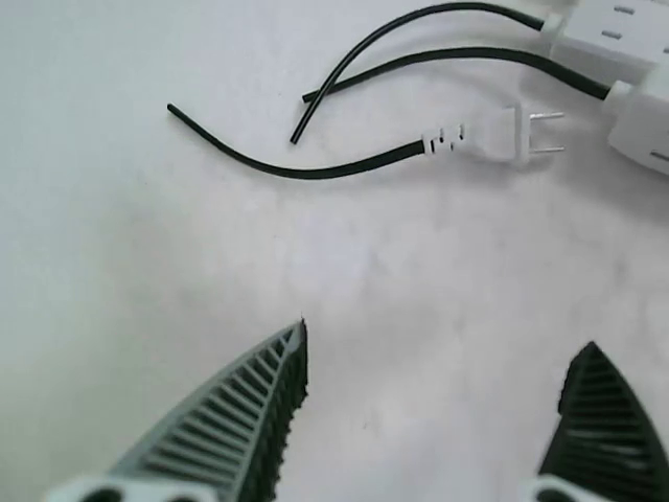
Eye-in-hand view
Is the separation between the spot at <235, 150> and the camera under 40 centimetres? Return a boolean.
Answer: True
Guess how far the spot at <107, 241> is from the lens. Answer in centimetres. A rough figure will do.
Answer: Around 19 centimetres
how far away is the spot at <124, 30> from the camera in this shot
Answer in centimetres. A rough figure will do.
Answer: Around 22 centimetres
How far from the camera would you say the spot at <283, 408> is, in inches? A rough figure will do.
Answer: Around 4 inches
